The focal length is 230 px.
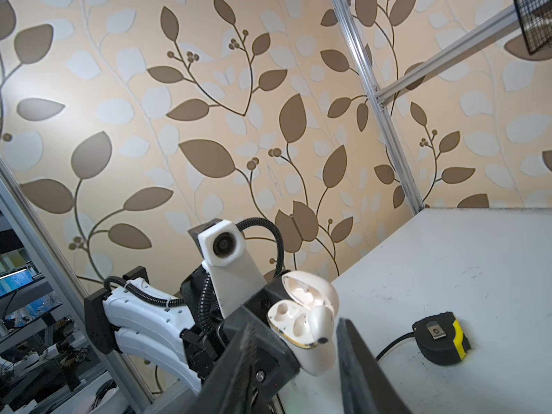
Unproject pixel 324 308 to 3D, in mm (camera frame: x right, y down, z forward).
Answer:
(31, 58, 142)

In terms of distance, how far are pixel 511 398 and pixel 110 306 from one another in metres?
0.578

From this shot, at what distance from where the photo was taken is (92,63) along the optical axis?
0.603m

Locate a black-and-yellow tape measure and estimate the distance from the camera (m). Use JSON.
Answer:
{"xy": [440, 336], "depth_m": 0.340}

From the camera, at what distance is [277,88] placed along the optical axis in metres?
0.734

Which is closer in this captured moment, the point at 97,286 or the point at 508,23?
the point at 508,23

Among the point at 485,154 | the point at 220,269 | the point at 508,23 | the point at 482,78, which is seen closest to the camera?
the point at 220,269

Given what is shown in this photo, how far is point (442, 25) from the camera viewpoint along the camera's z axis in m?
0.553

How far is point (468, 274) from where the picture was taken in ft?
1.495

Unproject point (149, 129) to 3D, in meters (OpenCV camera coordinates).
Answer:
(-0.327, -0.191, 0.638)

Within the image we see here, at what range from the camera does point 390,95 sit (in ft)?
2.507

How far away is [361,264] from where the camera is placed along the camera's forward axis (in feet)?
2.314

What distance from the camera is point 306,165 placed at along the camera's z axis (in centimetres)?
76.1

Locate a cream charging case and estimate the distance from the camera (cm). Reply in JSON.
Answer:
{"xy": [309, 344], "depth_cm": 13.6}

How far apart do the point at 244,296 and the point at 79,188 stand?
57.8cm

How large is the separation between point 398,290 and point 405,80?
589 mm

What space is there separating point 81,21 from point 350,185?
0.839 m

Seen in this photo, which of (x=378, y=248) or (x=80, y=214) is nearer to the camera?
(x=80, y=214)

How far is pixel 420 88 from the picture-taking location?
672 millimetres
